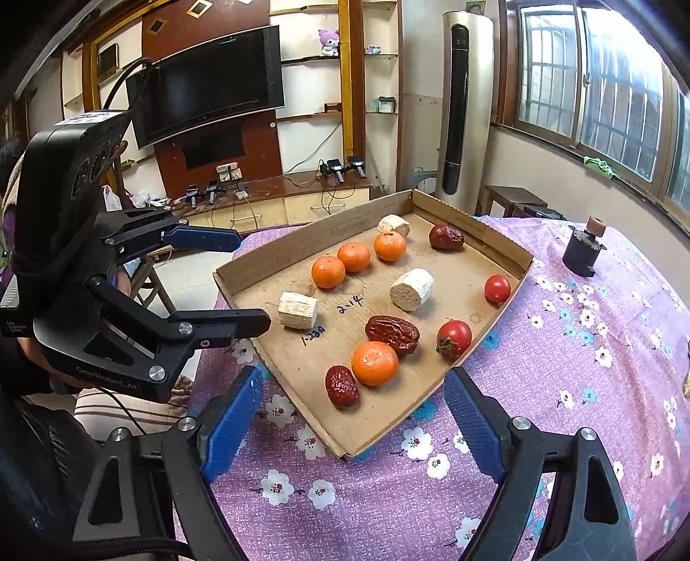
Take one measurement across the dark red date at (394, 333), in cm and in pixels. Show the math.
Actual size ~ 4.3 cm
Opposite edges: (368, 320), (417, 345)
Size in pixels = sqrt((417 - 368)**2 + (345 - 320)**2) = 55 px
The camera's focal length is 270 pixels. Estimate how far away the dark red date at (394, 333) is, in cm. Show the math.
Distance = focal length * actual size / size in pixels = 270 * 4.3 / 55 = 21.1 cm
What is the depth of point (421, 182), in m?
2.09
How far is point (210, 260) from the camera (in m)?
1.67
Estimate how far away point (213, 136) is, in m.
1.56
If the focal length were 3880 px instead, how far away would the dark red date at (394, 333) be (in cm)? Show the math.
Distance = focal length * actual size / size in pixels = 3880 * 4.3 / 55 = 303.3 cm
